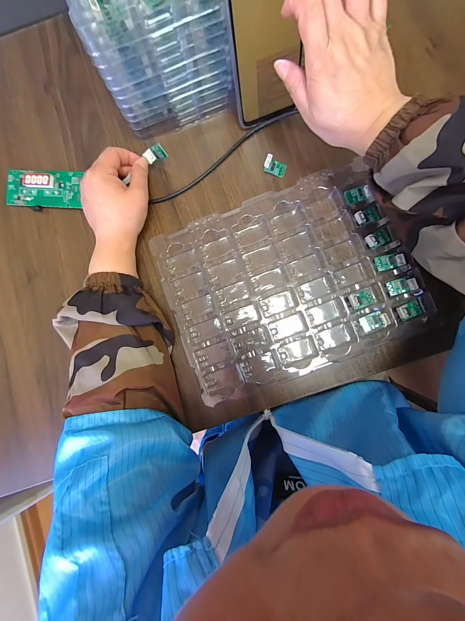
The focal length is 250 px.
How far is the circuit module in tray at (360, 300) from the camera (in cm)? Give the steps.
Edge pixels: (349, 303), (374, 294)
Physical size ~ 3.0 cm
Size in pixels = sqrt((374 - 349)**2 + (303 - 294)**2) = 27 px
Distance = focal length * physical size / size in pixels = 250 * 3.0 / 27 = 27.8 cm
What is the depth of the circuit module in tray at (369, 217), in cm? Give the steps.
Edge pixels: (355, 221), (379, 211)
Physical size ~ 3.1 cm
Size in pixels = sqrt((379 - 355)**2 + (221 - 211)**2) = 26 px
Distance = focal length * physical size / size in pixels = 250 * 3.1 / 26 = 29.8 cm
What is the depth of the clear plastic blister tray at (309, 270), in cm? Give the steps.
Edge pixels: (178, 330), (400, 244)
Physical size ~ 27.6 cm
Size in pixels = sqrt((400 - 178)**2 + (330 - 244)**2) = 238 px
Distance = focal length * physical size / size in pixels = 250 * 27.6 / 238 = 29.0 cm
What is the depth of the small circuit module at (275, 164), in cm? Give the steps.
Edge pixels: (264, 161), (286, 170)
Physical size ~ 2.9 cm
Size in pixels = sqrt((286 - 264)**2 + (170 - 161)**2) = 24 px
Distance = focal length * physical size / size in pixels = 250 * 2.9 / 24 = 30.2 cm
